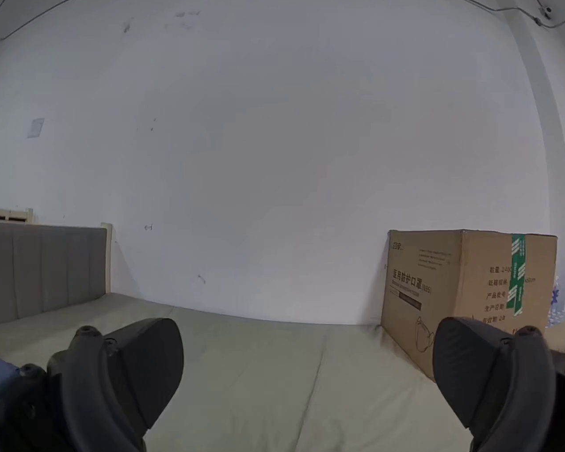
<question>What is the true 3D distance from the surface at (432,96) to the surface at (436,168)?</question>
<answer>about 0.47 metres</answer>
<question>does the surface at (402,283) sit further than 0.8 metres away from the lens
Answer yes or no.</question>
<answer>yes</answer>
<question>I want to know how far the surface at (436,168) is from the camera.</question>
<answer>about 1.20 metres</answer>
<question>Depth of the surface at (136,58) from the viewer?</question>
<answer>about 1.27 metres</answer>
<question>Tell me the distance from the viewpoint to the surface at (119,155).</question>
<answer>about 1.26 metres</answer>
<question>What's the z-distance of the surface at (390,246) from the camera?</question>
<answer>about 1.19 metres</answer>
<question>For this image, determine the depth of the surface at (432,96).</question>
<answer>about 1.20 metres</answer>
